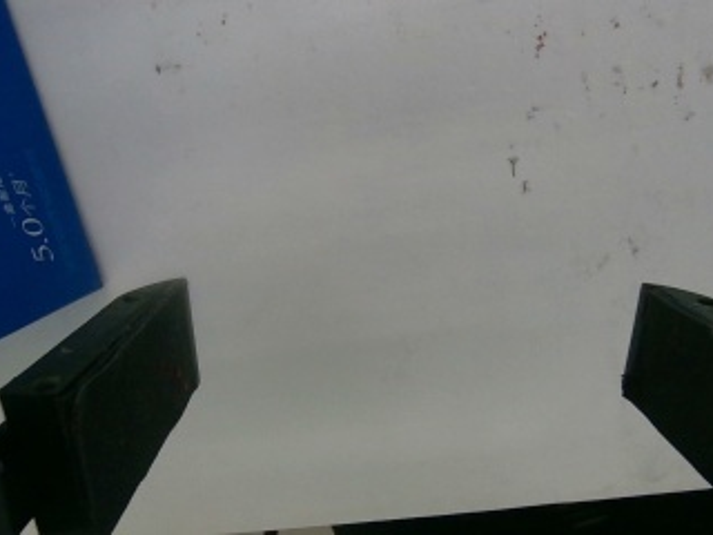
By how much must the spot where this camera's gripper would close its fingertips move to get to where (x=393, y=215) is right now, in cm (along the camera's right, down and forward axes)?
(0.5, -2.9, 8.6)

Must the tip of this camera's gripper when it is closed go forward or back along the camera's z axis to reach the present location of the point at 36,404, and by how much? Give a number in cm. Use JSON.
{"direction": "back", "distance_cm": 5.5}

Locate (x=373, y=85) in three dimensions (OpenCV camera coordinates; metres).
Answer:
(0.007, -0.070, 0.187)

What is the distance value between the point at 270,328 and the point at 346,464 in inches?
3.05

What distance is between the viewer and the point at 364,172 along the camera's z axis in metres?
0.196

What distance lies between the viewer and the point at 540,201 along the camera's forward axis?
194mm

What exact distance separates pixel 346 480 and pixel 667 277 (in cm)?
17.1

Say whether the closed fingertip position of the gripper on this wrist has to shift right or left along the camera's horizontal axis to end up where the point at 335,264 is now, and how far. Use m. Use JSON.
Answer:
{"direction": "left", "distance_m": 0.019}

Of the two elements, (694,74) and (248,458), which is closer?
(694,74)

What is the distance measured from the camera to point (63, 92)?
0.640ft

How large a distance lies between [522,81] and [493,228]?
2.25 inches

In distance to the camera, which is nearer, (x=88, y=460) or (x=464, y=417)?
(x=88, y=460)

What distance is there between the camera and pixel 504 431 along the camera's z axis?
0.223 m

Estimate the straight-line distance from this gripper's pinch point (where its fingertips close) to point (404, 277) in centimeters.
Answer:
9.3

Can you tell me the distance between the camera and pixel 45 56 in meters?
0.192

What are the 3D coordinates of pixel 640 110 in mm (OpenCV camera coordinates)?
(108, -60, 182)

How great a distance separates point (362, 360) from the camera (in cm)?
21.8

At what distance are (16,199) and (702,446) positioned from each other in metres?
0.210

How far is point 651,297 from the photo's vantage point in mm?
85

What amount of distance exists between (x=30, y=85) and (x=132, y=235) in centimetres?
6.9

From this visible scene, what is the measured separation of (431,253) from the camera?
0.203m

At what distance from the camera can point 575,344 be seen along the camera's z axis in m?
0.209

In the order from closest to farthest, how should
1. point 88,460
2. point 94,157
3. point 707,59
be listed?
point 88,460 → point 707,59 → point 94,157

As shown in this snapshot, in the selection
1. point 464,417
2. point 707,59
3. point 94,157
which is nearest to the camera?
point 707,59

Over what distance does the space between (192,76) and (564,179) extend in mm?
152

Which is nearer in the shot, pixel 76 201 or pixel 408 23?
pixel 408 23

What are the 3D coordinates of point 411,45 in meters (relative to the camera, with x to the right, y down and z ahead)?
(0.021, -0.084, 0.182)
